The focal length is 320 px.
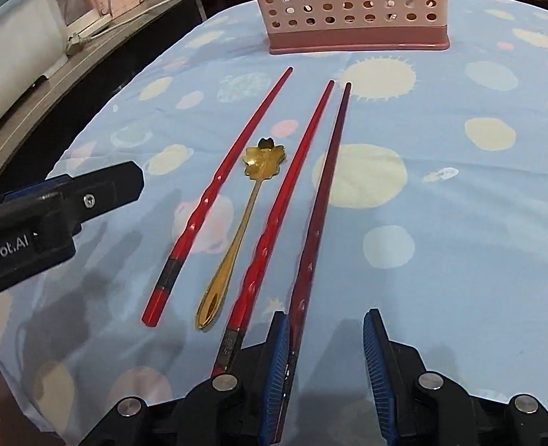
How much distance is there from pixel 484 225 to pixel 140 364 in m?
0.187

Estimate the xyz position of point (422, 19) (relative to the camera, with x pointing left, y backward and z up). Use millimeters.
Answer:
(-125, -226, 188)

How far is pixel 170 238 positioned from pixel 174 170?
6.3 cm

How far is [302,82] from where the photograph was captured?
0.252 m

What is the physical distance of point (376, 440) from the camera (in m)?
0.096

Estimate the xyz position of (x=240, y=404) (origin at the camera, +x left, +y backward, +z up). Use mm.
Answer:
(10, -71, -45)

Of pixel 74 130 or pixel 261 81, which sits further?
pixel 74 130

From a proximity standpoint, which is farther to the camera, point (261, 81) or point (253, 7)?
point (253, 7)

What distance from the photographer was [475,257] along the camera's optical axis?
12.5 centimetres

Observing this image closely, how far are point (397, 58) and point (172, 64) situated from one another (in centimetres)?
29.4

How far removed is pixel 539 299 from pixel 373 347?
0.280ft

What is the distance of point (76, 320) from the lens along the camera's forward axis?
0.175 meters

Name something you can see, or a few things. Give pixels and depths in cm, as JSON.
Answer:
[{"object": "gold flower-bowl spoon", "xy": [241, 232], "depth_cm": 17.5}, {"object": "blue planet-print cloth", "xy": [505, 185], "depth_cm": 14.0}, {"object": "dark maroon chopstick", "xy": [323, 190], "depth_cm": 17.3}]

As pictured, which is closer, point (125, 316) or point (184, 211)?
point (125, 316)

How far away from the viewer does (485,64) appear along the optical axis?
210mm

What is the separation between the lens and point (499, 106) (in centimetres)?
17.6

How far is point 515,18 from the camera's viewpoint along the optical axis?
0.274 meters

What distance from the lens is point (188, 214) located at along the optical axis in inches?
7.67
